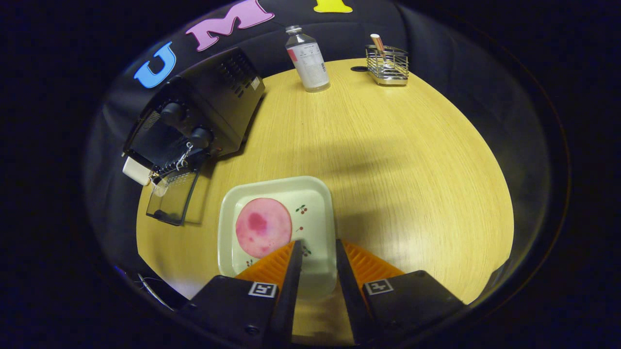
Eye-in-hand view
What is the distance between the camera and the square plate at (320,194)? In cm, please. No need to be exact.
Depth: 18 centimeters.
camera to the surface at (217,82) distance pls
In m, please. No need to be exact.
About 0.17 meters.
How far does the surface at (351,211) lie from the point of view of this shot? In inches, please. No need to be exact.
About 7 inches from the camera.
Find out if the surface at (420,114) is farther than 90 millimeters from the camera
yes
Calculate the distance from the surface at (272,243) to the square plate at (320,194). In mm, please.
Straight line: 88 millimeters.
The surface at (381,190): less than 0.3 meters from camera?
yes
